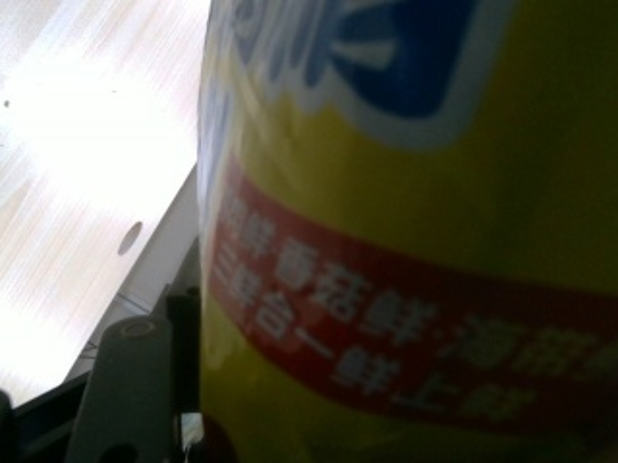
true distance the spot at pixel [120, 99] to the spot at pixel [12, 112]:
114 millimetres.
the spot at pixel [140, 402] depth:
64 millimetres.
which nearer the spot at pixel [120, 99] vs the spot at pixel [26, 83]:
The spot at pixel [26, 83].
